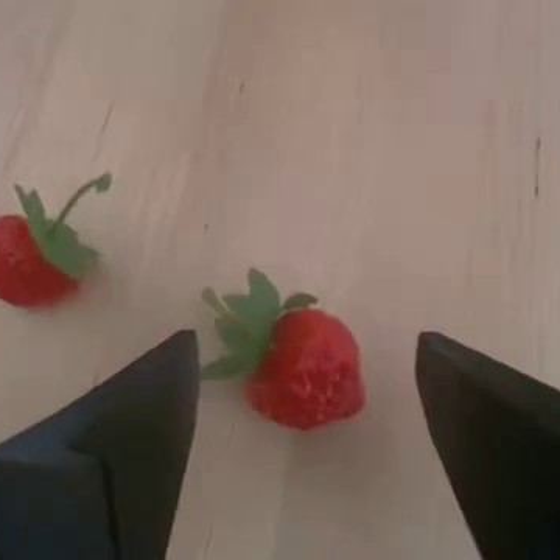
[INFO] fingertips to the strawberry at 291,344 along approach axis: 1.5 cm
